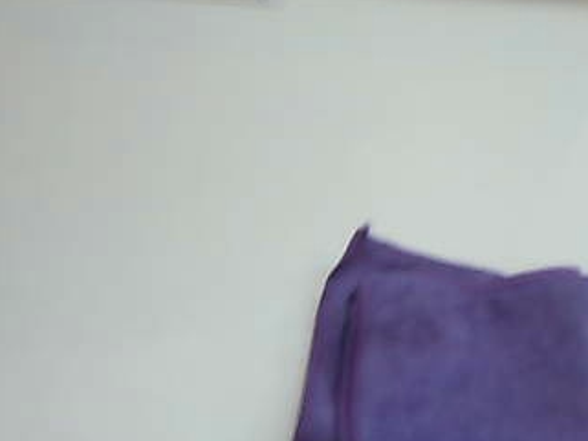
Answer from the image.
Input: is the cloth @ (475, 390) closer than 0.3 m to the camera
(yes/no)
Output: no
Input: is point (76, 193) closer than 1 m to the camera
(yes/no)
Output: yes
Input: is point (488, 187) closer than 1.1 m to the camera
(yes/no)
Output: yes
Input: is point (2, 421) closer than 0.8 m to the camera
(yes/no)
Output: yes
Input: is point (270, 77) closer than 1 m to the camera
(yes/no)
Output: yes
